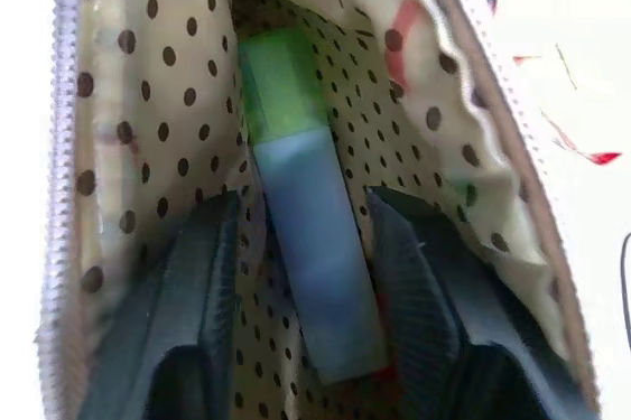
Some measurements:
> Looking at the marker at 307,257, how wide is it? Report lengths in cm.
It's about 2.2 cm across.
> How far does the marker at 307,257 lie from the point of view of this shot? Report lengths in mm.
I'd estimate 121 mm.
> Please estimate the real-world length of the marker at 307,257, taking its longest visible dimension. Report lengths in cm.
Roughly 9.7 cm at its longest.
